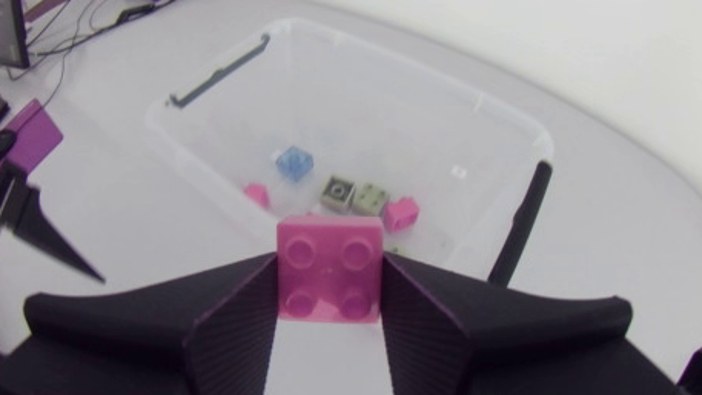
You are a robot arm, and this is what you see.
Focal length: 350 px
Question: Which object has the greater depth, the spot at pixel x=177, y=13 or the spot at pixel x=513, y=36?
Answer: the spot at pixel x=177, y=13

Question: Depth estimate for the spot at pixel x=387, y=145, please. In centimeters, please.
Answer: ~34.7 centimetres

Question: Work out how far the spot at pixel x=610, y=37 is from the camera's viewpoint. In centimeters, please.
Answer: ~39.3 centimetres

Question: How much distance separates the camera from the pink brick @ x=334, y=263 (centimeters)?
Answer: ~9.8 centimetres

